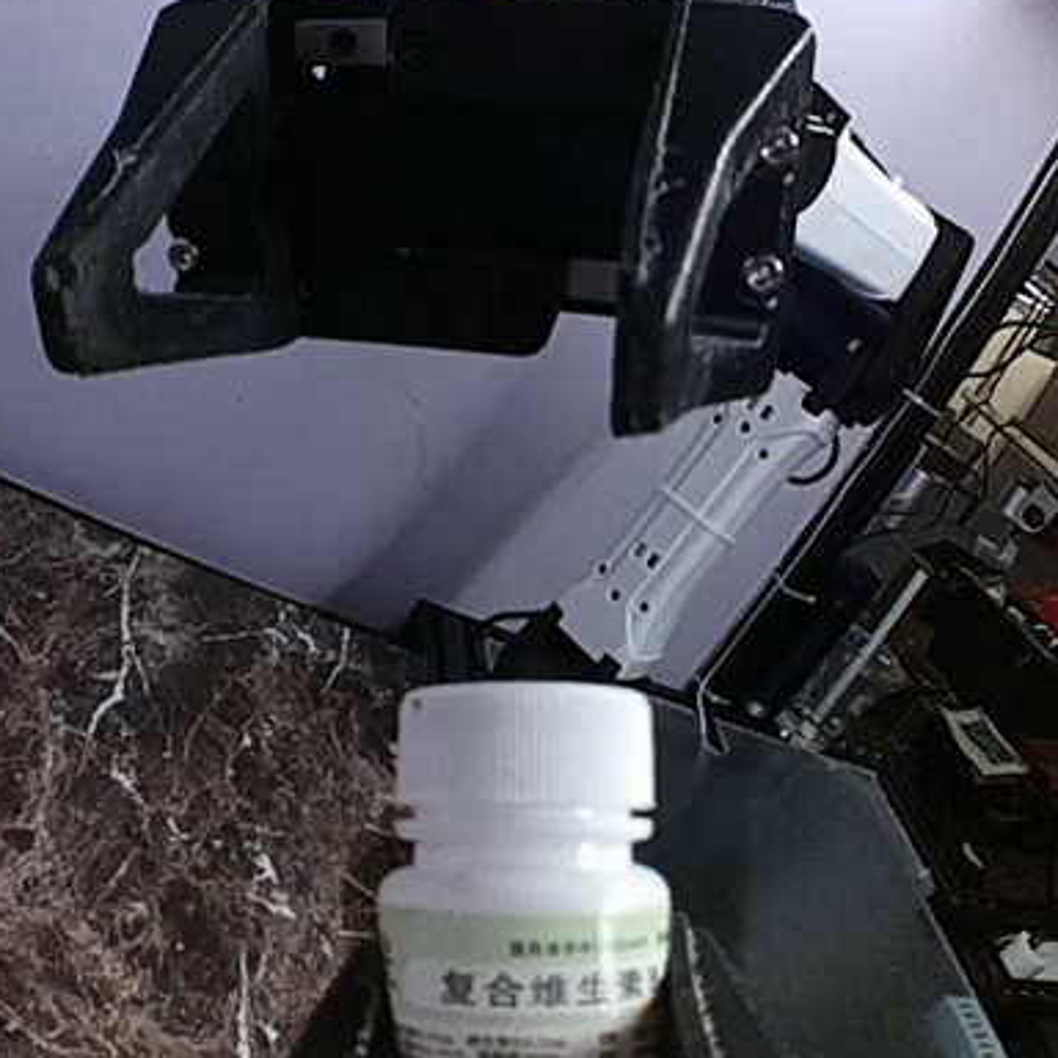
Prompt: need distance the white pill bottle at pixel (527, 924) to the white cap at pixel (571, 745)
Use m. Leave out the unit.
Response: 0.017

